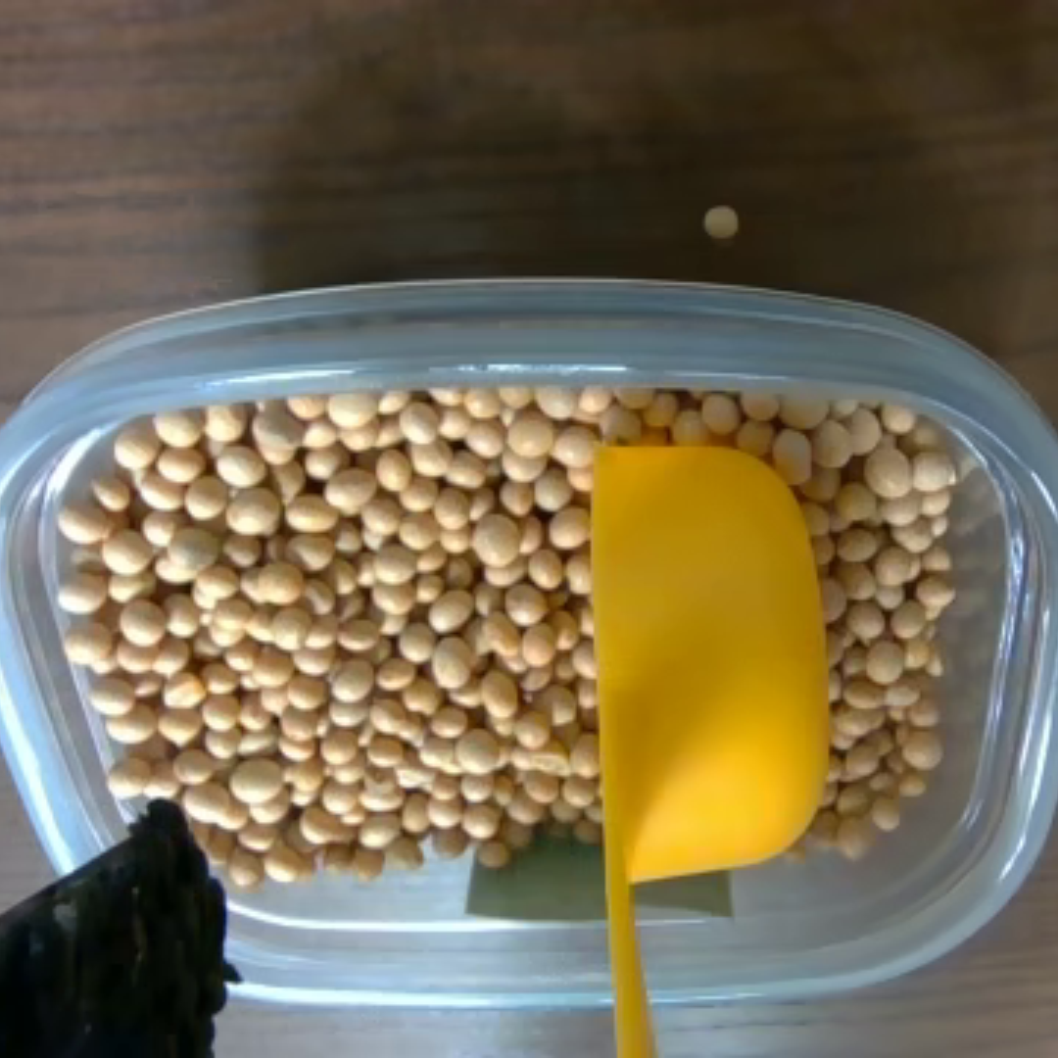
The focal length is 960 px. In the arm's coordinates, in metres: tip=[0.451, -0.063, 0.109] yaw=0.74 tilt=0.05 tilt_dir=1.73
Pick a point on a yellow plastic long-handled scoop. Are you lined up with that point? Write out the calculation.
Yellow plastic long-handled scoop: pixel (706, 589)
Going straight down, the gripper lands at: (648, 675)
Error right in the image: about 0.009 m
Error up in the image: about 0.010 m
Image right, in the arm's axes = (cos(yaw), sin(yaw)) = (cos(0.74), sin(0.74)) = (0.738, 0.674)
Image up, in the arm's axes = (-sin(yaw), cos(yaw)) = (-0.674, 0.738)
Move = error right * image right + error up * image up = 0.009 * (0.738, 0.674) + 0.010 * (-0.674, 0.738) = (0.000, 0.013) m
Target = tip + move = (0.451, -0.063) + (0.000, 0.013) = (0.451, -0.050) m
Length of the move = sqrt(0.000^2 + 0.013^2) = 0.013 m
Lined up (within 0.02 m)? 0.013 < 0.02, so yes
